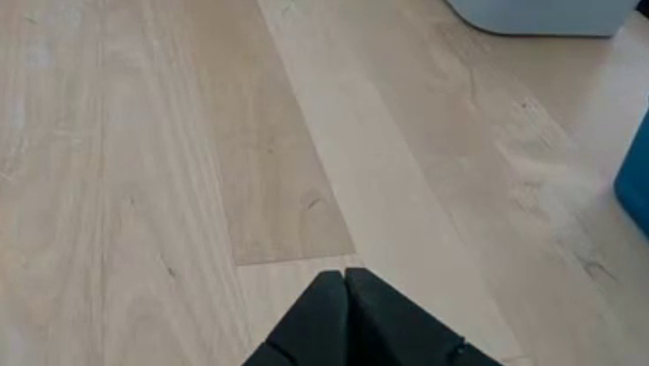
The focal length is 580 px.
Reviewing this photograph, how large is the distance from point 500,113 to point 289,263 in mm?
164

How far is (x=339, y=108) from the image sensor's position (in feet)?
0.967

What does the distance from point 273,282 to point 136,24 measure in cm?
19.0

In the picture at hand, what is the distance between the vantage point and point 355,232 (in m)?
0.233

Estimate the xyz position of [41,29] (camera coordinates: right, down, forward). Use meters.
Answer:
(-0.152, -0.083, 0.299)

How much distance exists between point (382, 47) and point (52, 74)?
0.186m

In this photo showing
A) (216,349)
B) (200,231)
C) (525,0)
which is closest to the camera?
(216,349)

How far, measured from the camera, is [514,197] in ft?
0.878

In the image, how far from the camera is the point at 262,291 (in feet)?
0.670

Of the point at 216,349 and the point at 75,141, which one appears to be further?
the point at 75,141

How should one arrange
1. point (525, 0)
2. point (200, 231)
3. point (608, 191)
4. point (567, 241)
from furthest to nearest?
point (525, 0) > point (608, 191) > point (567, 241) > point (200, 231)

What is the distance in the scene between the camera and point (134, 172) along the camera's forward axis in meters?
0.236

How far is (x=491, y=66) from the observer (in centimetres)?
35.3

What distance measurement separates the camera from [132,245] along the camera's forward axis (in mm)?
208

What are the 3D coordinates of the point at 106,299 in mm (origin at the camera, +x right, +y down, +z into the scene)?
(-74, 39, 189)

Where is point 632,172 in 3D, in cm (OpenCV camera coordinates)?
(14.0, -0.5, 27.0)

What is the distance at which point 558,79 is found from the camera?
1.168ft

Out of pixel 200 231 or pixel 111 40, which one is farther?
pixel 111 40

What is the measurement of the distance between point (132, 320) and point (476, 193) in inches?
6.29

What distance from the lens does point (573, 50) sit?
15.25 inches

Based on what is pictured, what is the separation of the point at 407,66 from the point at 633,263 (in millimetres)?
157

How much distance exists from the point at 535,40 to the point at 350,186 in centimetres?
21.3
